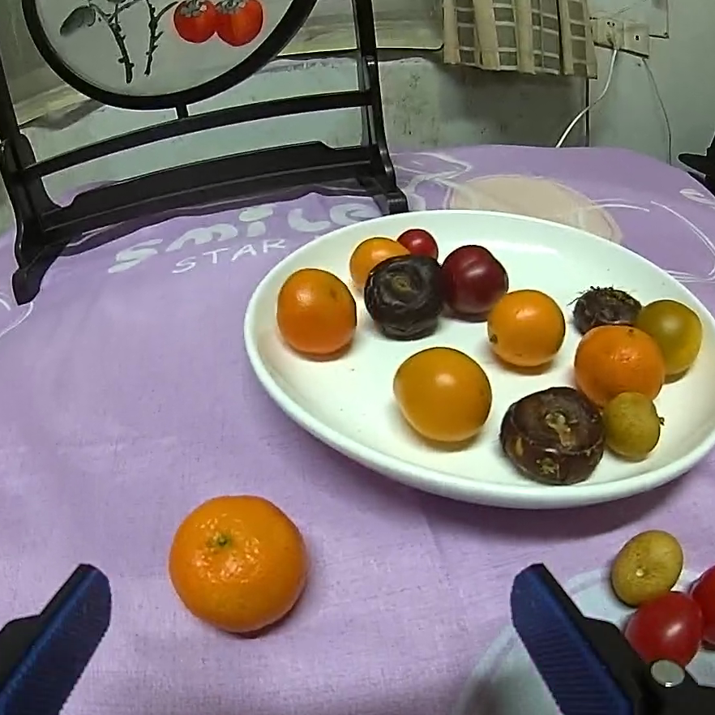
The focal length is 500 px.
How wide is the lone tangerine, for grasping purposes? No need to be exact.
45 mm
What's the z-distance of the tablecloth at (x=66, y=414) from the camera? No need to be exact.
252 mm
